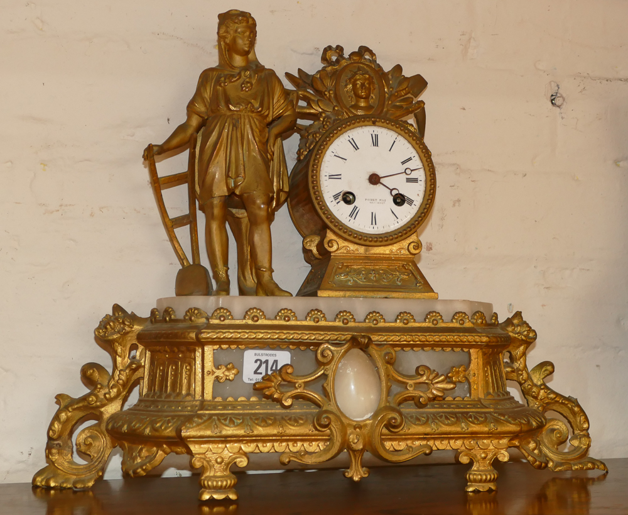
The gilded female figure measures 11.1 cm across.
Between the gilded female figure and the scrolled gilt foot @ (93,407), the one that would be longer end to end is the gilded female figure.
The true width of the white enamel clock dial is 8.6 cm.
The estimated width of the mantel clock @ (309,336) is 37.9 cm.
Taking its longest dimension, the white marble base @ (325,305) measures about 25.8 cm.
